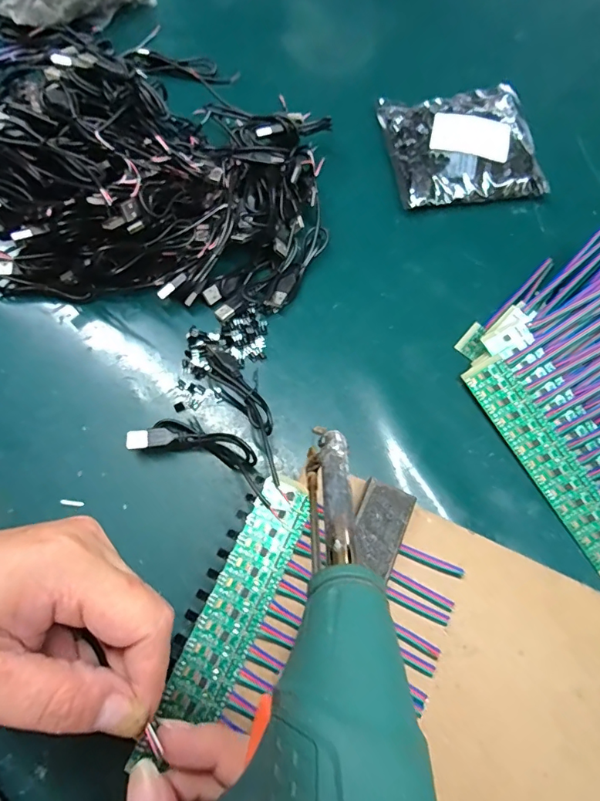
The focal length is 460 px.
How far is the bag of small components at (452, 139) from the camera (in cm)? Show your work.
Edges: (388, 156), (532, 139)
Real size ≈ 13.8 cm
Size in the image = √((532 − 388)² + (156 − 139)²) = 145 px
Distance = focal length × real size / size in the image = 460 × 13.8 / 145 = 43.8 cm
